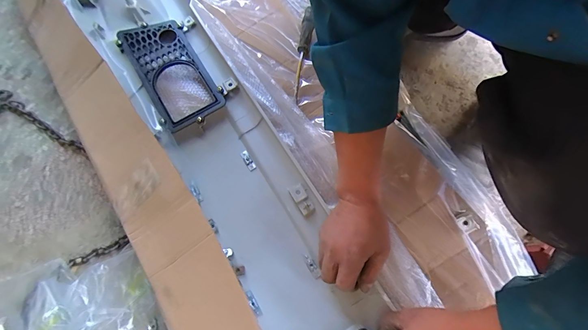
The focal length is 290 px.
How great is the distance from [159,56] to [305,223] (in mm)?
448

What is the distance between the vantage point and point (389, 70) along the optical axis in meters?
0.356

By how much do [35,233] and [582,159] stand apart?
2.582ft

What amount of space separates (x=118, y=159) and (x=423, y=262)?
502mm

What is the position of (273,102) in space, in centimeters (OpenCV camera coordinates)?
(-4.1, -12.3, 57.5)

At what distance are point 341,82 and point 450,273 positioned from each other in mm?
323

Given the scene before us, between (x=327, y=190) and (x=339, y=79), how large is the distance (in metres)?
0.215

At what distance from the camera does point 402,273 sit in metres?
0.440

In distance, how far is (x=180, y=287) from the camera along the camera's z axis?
41.5 cm

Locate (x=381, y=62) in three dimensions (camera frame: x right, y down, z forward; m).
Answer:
(0.104, -0.121, 0.345)

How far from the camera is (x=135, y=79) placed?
1.940 feet

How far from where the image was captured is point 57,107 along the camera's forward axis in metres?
0.629

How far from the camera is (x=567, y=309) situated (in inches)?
9.97

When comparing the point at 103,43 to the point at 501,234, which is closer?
the point at 501,234

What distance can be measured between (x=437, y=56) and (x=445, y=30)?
0.094 metres

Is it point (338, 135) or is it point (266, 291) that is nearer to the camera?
point (338, 135)

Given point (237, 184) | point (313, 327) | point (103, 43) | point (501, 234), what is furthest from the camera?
point (103, 43)

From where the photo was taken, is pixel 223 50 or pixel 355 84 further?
pixel 223 50

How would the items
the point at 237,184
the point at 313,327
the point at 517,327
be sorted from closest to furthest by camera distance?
the point at 517,327
the point at 313,327
the point at 237,184

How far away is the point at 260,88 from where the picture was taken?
1.934 ft

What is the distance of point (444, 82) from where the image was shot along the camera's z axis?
0.641 meters

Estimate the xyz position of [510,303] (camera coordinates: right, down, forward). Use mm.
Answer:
(221, 142, 297)

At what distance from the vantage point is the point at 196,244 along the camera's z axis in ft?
1.407
